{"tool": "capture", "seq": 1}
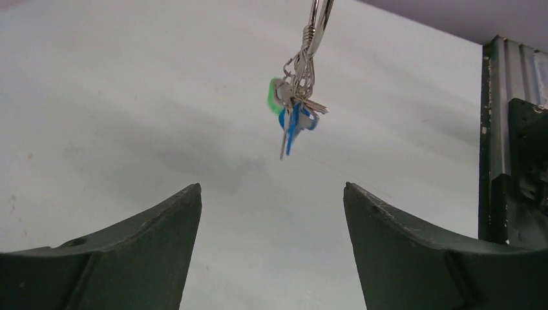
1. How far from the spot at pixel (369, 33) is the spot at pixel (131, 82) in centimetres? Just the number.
41.3
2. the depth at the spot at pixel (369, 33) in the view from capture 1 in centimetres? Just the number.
51.1
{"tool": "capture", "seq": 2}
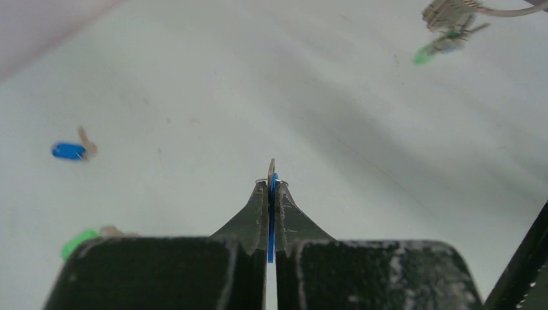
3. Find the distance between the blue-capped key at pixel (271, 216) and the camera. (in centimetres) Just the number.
10.2
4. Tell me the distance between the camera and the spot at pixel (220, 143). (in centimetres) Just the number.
39.3
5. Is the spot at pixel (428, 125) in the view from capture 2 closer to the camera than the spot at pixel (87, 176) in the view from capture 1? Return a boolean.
false
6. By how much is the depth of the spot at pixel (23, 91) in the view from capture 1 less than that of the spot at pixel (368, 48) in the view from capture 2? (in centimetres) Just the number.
12.2
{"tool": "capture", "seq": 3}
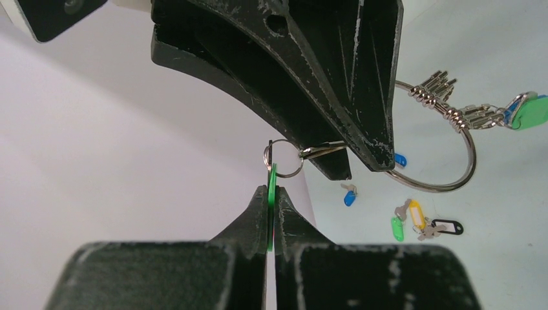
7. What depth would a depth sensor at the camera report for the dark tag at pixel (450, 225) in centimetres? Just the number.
41.9
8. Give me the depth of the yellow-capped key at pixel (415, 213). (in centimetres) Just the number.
47.3
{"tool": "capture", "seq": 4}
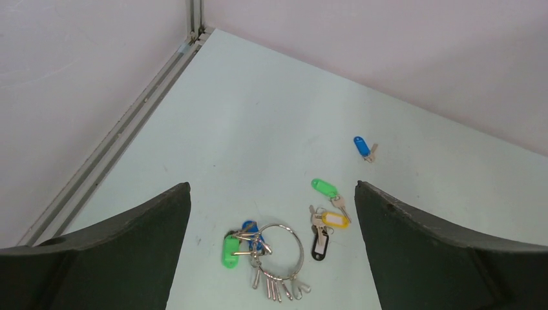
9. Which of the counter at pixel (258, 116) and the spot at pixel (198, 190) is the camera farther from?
counter at pixel (258, 116)
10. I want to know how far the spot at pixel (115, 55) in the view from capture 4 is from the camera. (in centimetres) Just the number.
44.7
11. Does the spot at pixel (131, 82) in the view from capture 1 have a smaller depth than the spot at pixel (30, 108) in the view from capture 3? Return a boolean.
true
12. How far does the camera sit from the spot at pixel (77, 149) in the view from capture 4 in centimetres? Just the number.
44.4
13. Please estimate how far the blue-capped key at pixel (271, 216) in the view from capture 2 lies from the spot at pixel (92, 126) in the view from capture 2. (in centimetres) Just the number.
40.8
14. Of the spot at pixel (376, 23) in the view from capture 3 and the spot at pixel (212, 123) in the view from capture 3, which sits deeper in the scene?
spot at pixel (212, 123) in the view from capture 3
